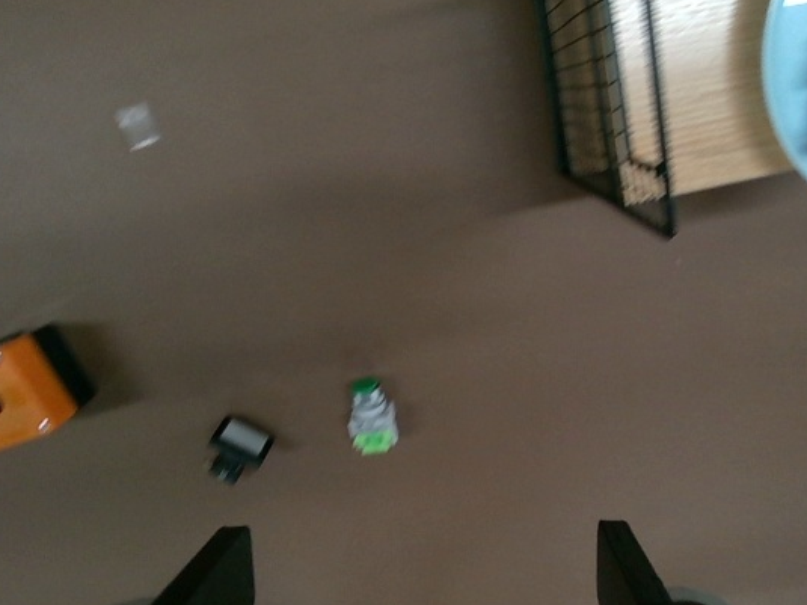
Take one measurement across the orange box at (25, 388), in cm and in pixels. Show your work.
Physical span ~ 8.2 cm
Endpoints: (9, 340), (41, 436)
Span in pixels = sqrt((41 - 9)**2 + (436 - 340)**2) = 101 px
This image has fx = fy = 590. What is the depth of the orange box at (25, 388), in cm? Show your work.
Depth = focal length * physical span / span in pixels = 590 * 8.2 / 101 = 47.9 cm
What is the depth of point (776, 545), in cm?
62.0
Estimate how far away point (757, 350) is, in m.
0.54
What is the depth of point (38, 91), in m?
0.45
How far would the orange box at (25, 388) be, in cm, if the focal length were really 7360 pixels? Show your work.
Depth = focal length * physical span / span in pixels = 7360 * 8.2 / 101 = 597.5 cm
